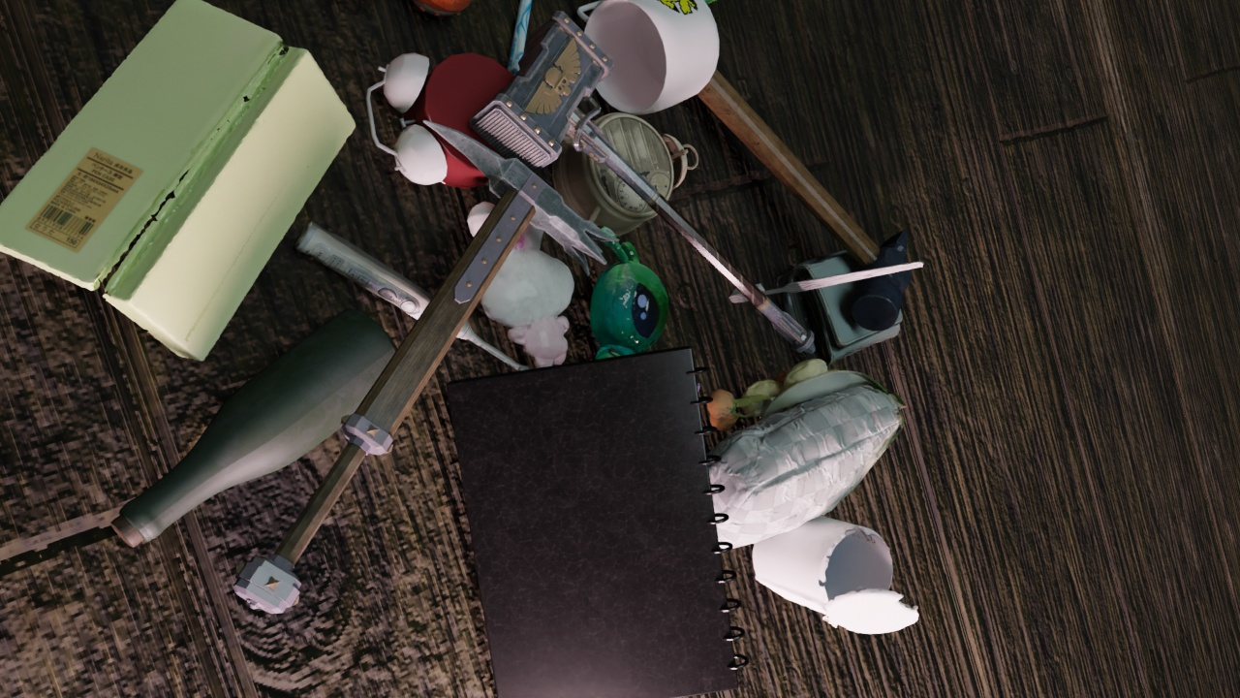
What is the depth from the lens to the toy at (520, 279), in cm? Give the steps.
Edge pixels: (476, 205), (561, 364)
True span across the view ≈ 12.8 cm
Span in pixels = √((561 - 476)² + (364 - 205)²) = 180 px
Focal length ≈ 890 px
Depth = focal length × true span / span in pixels = 890 × 12.8 / 180 = 63.3 cm
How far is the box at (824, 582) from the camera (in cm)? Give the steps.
Edge pixels: (766, 539), (914, 623)
True span across the view ≈ 13.6 cm
Span in pixels = √((914 - 766)² + (623 - 539)²) = 170 px
Depth = focal length × true span / span in pixels = 890 × 13.6 / 170 = 71.2 cm
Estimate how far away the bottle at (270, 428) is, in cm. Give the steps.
Edge pixels: (119, 537), (385, 331)
True span across the view ≈ 19.0 cm
Span in pixels = √((385 - 119)² + (537 - 331)²) = 336 px
Depth = focal length × true span / span in pixels = 890 × 19.0 / 336 = 50.3 cm
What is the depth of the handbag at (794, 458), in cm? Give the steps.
Edge pixels: (718, 541), (892, 396)
True span across the view ≈ 18.4 cm
Span in pixels = √((892 - 718)² + (541 - 396)²) = 226 px
Depth = focal length × true span / span in pixels = 890 × 18.4 / 226 = 72.5 cm
